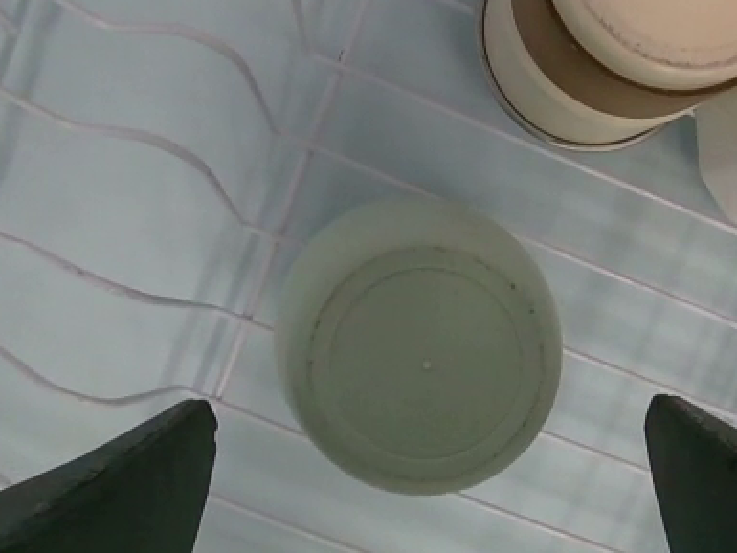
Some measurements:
Depth-wise, which is further back, the spot at pixel (224, 307) or the spot at pixel (489, 376)?
Answer: the spot at pixel (224, 307)
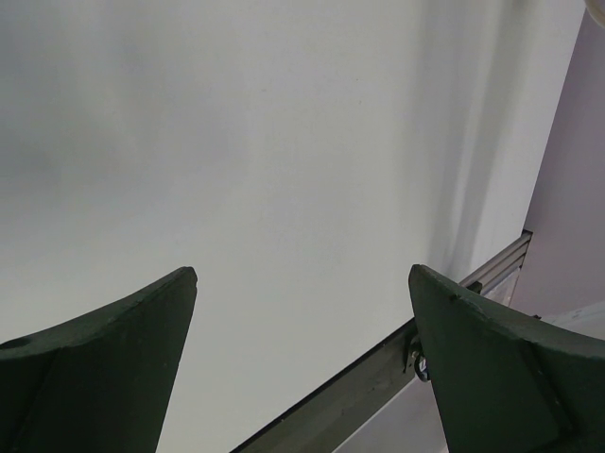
Depth-wise, which is further back, the spot at pixel (153, 57) or the spot at pixel (506, 206)?
Answer: the spot at pixel (506, 206)
